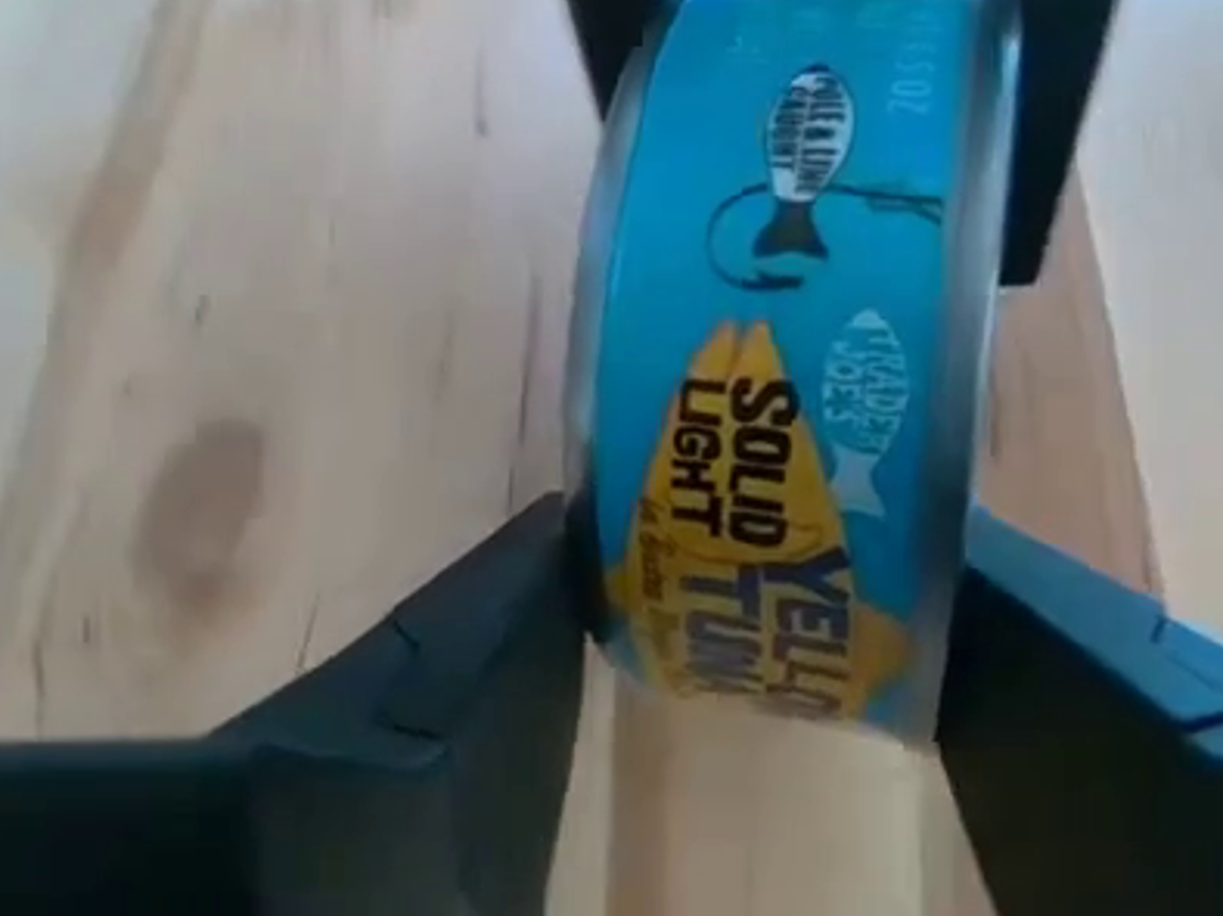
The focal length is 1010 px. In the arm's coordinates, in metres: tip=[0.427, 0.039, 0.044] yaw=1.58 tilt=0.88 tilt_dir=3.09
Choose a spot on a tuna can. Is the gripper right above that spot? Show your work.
Tuna can: pixel (789, 237)
Where the gripper would land: (762, 532)
Gap right in the image ≈ -0.003 m
Gap up in the image ≈ 0.010 m
Image right, in the arm's axes = (cos(yaw), sin(yaw)) = (cos(1.58), sin(1.58)) = (-0.009, 1.000)
Image up, in the arm's axes = (-sin(yaw), cos(yaw)) = (-1.000, -0.009)
Move = gap right × image right + gap up × image up = -0.003 × (-0.009, 1.000) + 0.010 × (-1.000, -0.009) = (-0.010, -0.003) m
Target = tip + move = (0.427, 0.039) + (-0.010, -0.003) = (0.417, 0.036) m
Distance to move = √((-0.010)² + (-0.003)²) = 0.010 m
Lined up (within 0.02 m)? 0.010 < 0.02, so yes
